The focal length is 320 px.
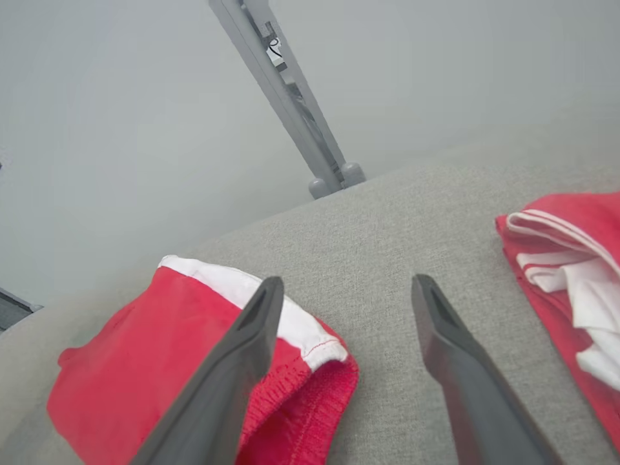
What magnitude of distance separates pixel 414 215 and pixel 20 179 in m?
0.884

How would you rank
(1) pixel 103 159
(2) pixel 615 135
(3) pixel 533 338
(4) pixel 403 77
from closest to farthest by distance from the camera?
(3) pixel 533 338 → (2) pixel 615 135 → (4) pixel 403 77 → (1) pixel 103 159

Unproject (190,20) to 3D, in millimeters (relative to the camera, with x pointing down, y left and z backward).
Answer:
(-330, 185, -538)

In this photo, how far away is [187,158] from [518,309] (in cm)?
63.8

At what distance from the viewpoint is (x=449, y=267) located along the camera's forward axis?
0.223 metres

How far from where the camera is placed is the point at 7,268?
3.121 ft

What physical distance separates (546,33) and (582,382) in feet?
1.689

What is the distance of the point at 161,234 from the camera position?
0.783 m

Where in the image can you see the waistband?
(291, 400)

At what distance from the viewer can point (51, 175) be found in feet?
2.443

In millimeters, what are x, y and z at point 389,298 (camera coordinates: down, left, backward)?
(49, -60, -230)

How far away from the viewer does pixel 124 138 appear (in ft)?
2.183

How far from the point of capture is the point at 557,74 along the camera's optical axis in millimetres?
456

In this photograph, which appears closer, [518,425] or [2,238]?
[518,425]

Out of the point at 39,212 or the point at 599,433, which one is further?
the point at 39,212

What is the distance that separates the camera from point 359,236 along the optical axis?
29.4cm

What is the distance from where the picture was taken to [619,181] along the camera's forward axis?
19.5 centimetres

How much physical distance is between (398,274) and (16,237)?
1.035 m
